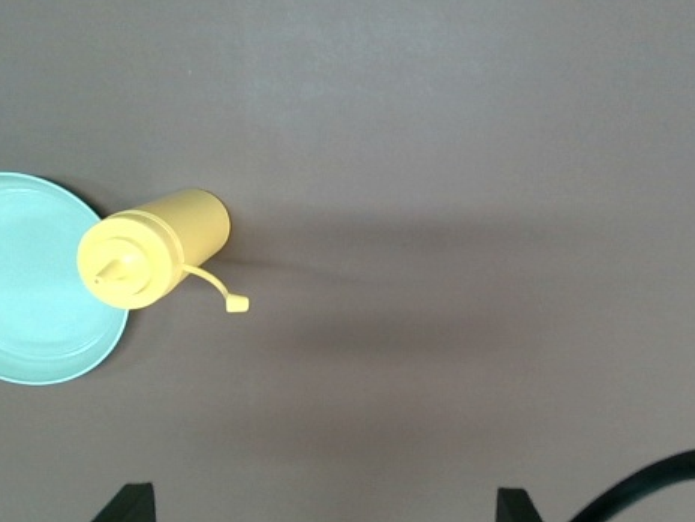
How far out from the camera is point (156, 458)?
1.953 feet

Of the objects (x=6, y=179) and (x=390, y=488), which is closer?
(x=6, y=179)

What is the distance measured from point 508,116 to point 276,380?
0.328m

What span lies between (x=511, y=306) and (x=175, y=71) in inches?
14.45

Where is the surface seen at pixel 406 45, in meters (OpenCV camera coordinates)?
(0.050, -0.181, 0.495)

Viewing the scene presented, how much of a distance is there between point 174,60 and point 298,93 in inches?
4.29

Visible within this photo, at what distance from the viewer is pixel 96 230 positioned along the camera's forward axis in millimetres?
374

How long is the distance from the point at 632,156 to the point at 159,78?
0.420 meters

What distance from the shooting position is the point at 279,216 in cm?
53.3

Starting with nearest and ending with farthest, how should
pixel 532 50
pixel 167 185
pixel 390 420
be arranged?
pixel 532 50, pixel 167 185, pixel 390 420

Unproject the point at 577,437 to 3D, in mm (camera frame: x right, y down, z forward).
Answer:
(234, 179, 572)

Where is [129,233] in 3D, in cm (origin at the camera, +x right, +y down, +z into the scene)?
(-13.8, -1.7, 37.4)

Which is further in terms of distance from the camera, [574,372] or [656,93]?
[574,372]

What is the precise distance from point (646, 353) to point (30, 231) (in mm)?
593

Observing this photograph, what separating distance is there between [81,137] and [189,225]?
0.172 metres

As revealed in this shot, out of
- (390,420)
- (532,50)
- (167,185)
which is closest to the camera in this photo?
(532,50)

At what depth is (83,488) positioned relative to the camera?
60.7 cm

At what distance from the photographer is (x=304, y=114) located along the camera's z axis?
0.512 metres

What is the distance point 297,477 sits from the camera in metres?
0.594

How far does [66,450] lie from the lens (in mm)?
597

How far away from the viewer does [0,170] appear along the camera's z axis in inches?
21.01

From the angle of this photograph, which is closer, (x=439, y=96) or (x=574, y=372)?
(x=439, y=96)

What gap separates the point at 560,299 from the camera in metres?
0.540
